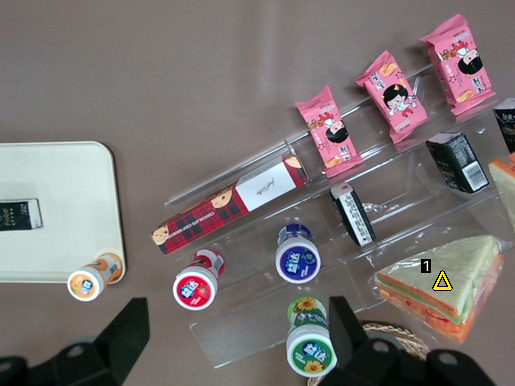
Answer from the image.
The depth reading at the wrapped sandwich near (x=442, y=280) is 32.0 centimetres.
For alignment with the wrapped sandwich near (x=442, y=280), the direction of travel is right.
